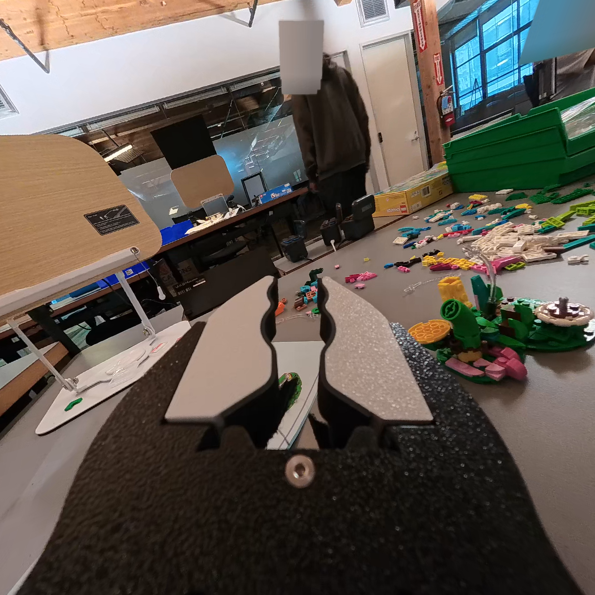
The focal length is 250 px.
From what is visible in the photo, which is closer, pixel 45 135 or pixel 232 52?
pixel 45 135

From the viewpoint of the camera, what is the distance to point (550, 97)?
1.330 metres

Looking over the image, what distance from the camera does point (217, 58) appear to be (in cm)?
320.1

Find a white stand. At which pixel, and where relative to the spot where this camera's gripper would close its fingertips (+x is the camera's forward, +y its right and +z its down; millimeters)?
[106, 383], offset (241, -295, 142)

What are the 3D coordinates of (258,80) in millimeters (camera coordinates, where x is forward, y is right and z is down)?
(3509, -547, -3051)

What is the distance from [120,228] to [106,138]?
4.006 meters

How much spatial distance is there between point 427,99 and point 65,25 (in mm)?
4070

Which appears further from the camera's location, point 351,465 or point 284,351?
point 284,351

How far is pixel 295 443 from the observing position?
0.184 m

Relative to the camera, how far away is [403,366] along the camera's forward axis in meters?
0.077

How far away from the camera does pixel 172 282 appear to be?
6.727 feet

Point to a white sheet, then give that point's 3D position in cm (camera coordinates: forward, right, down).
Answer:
[297, 370], at (25.6, 0.0, 7.5)

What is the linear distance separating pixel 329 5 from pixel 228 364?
5.367m

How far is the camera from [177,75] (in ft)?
10.162

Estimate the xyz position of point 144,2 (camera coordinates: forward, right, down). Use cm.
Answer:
(277.6, -170.0, -328.5)

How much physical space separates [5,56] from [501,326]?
4639mm

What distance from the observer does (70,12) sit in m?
2.599

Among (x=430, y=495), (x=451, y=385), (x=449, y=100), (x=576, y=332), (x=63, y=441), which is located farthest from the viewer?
(x=449, y=100)

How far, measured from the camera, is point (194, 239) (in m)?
1.712
